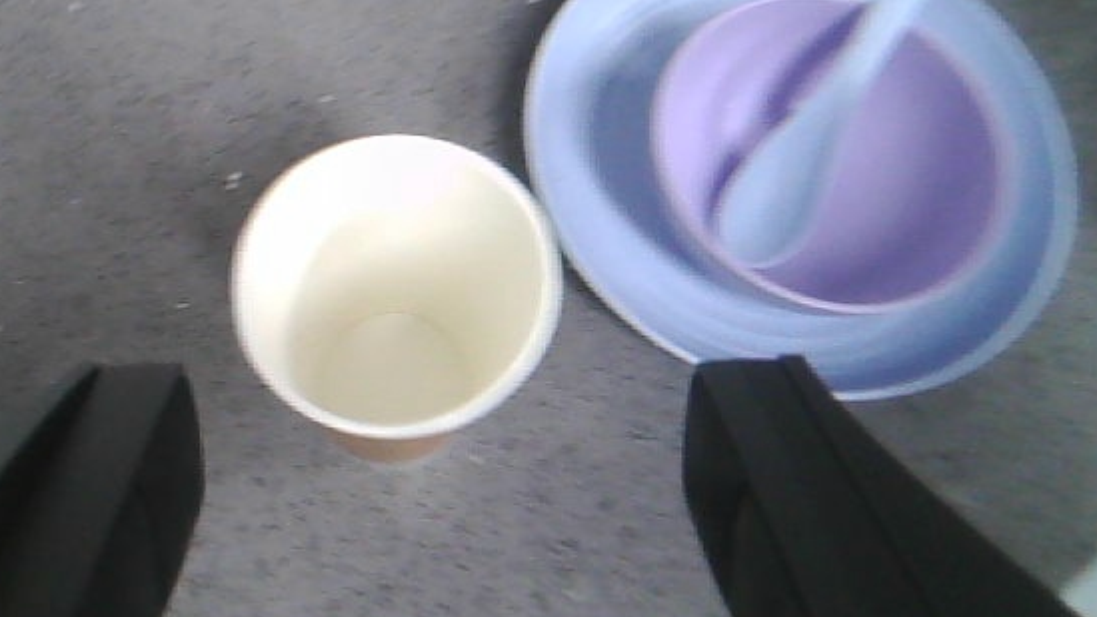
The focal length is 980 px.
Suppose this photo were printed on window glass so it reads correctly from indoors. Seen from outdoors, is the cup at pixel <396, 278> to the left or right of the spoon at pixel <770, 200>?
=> right
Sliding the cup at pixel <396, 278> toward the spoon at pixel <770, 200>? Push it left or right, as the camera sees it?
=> right
